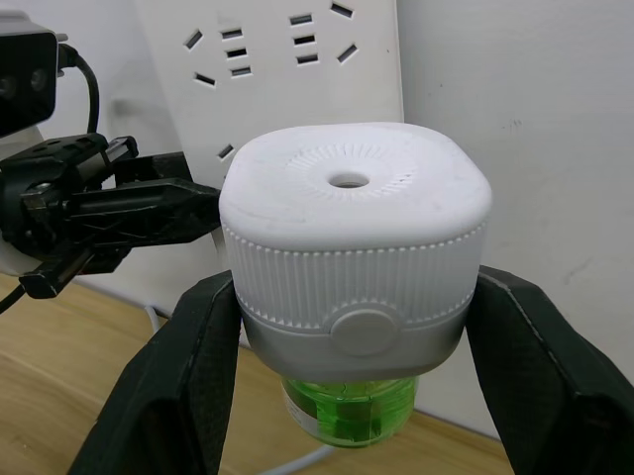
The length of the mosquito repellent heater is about 3.6 in.
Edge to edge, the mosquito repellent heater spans 2.0 in.
